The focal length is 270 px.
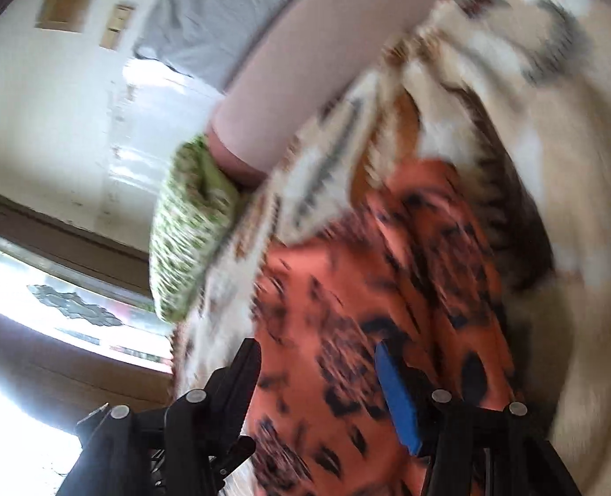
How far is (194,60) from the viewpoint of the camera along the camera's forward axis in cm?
55.0

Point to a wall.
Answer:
(46,106)

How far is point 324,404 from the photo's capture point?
0.152 metres

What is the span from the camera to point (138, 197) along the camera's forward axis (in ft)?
3.546

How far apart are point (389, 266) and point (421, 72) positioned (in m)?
0.262

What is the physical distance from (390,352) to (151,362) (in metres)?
1.299

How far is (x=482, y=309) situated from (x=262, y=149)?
0.590 m

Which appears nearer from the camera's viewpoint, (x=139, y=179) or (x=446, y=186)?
(x=446, y=186)

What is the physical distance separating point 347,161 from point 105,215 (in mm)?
1361

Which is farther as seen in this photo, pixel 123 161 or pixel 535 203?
pixel 123 161

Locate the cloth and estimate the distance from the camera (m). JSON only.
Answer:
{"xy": [355, 322], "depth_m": 0.154}

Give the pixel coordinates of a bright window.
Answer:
[68,309]

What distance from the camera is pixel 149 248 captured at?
1.280 meters

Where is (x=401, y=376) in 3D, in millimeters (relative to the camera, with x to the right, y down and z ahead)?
(33, 44, 82)

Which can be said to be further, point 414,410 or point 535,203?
point 535,203

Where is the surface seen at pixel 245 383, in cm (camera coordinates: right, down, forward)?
(-2.2, 4.7, 8.6)

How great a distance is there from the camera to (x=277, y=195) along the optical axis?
20.10 inches

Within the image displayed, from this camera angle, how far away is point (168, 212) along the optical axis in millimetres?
669

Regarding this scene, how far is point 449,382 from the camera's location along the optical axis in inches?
4.10

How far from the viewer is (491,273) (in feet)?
0.390
